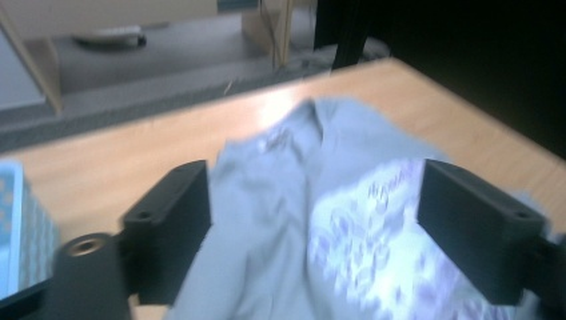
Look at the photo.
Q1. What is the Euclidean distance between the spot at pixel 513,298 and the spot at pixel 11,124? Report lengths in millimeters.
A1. Around 1536 mm.

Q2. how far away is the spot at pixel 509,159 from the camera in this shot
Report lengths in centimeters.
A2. Around 41.4 cm.

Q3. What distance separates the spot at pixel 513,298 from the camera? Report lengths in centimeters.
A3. Around 6.7 cm.

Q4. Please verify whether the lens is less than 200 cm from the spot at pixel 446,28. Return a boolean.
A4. True

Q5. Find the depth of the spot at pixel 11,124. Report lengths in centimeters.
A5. Around 111.7 cm.

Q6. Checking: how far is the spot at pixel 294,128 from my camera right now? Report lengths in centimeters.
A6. Around 41.9 cm.

